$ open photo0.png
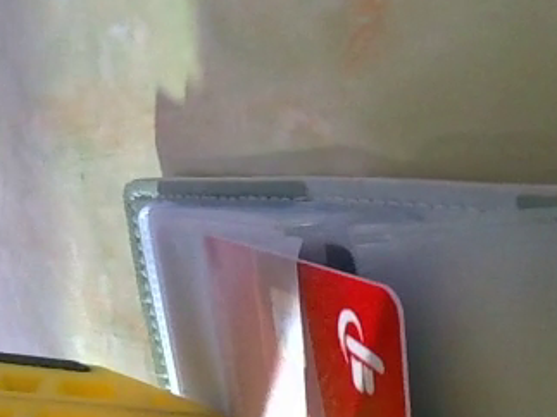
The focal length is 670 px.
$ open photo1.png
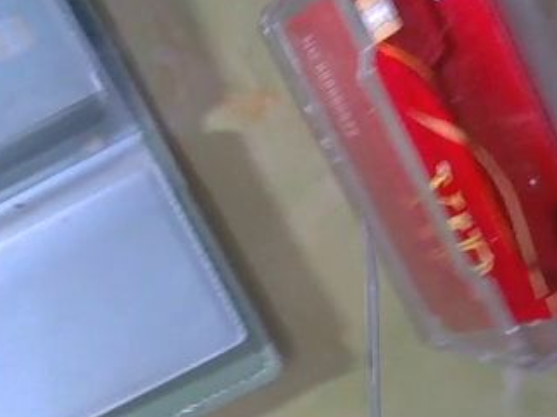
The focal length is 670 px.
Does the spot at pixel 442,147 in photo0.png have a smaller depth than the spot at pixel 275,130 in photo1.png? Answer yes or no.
Yes

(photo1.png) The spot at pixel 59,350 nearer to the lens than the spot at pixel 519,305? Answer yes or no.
No

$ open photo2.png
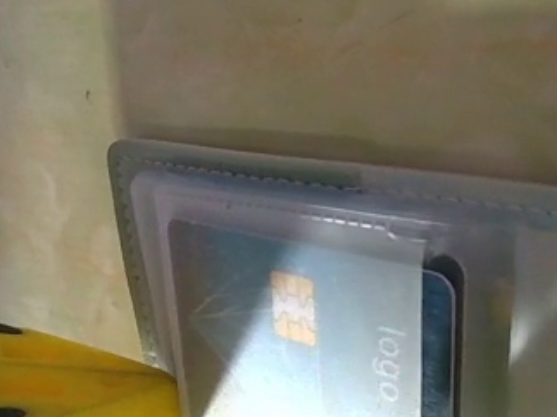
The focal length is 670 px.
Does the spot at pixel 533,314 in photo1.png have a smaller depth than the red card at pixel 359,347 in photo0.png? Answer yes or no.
No

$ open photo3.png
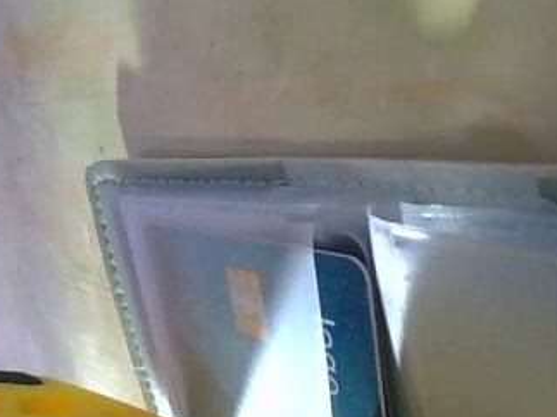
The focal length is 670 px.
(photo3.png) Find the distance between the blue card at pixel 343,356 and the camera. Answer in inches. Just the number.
3.5

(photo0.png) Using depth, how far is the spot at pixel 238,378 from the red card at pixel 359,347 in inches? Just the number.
1.8

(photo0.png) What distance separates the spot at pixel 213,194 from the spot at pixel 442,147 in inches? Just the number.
2.3

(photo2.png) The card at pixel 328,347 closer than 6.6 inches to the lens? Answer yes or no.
Yes

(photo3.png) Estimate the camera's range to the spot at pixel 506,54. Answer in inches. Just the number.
2.7

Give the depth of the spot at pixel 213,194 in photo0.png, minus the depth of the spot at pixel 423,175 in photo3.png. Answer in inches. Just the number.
2.1

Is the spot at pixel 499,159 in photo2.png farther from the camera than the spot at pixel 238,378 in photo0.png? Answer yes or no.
No

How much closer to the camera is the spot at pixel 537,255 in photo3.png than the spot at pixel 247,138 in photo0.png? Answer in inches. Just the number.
2.2

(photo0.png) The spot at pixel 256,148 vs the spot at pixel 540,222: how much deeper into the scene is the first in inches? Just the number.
1.8

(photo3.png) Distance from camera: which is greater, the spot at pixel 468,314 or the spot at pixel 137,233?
spot at pixel 137,233

